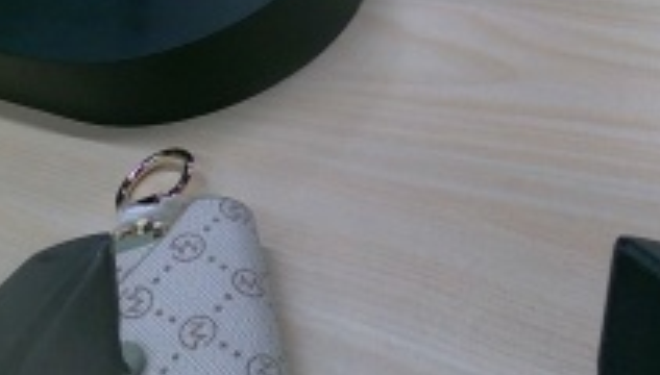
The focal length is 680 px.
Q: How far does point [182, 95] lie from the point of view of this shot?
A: 227 millimetres
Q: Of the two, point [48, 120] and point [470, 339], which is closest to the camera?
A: point [470, 339]
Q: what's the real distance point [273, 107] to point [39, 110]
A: 93 millimetres
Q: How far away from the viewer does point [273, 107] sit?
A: 230 millimetres
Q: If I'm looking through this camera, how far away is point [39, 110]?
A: 253 millimetres
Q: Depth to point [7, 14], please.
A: 300 millimetres
